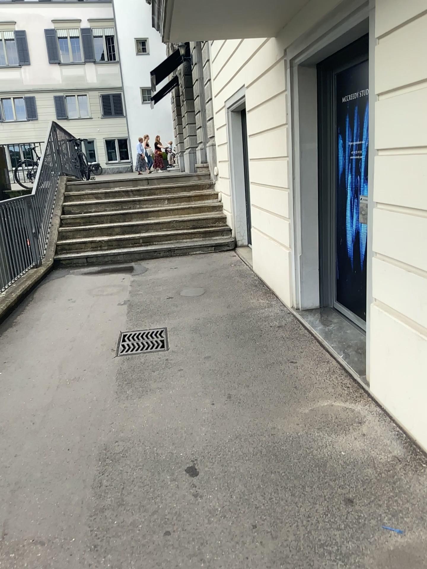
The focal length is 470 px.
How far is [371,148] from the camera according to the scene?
2426mm

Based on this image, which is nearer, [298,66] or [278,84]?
[298,66]

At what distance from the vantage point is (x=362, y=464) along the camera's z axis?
7.19ft

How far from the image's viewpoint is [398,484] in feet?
6.72

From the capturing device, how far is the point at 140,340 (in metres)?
3.98

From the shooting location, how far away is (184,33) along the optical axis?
3949mm

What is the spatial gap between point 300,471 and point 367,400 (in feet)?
2.49

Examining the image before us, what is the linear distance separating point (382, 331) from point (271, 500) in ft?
3.66

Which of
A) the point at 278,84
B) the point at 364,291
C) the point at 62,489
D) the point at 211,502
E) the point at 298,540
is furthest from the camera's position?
the point at 278,84

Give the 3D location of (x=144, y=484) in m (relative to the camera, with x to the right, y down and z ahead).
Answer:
(-0.31, 0.95, 2.17)

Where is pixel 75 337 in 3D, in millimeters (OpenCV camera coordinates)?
(-1203, 524, 4156)

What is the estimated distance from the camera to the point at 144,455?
2393 millimetres

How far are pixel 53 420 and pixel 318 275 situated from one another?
2597 mm

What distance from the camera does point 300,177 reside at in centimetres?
414

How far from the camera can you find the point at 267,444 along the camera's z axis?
2404mm

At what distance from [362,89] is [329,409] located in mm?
2206

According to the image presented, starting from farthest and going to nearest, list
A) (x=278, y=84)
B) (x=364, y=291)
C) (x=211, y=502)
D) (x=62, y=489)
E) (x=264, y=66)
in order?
(x=264, y=66)
(x=278, y=84)
(x=364, y=291)
(x=62, y=489)
(x=211, y=502)

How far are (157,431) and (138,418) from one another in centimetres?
21

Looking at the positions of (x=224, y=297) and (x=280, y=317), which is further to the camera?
(x=224, y=297)

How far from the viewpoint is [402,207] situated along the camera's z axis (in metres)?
2.27

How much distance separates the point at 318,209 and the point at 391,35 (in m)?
2.09

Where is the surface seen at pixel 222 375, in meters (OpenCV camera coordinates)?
(0.07, 0.66, 3.23)
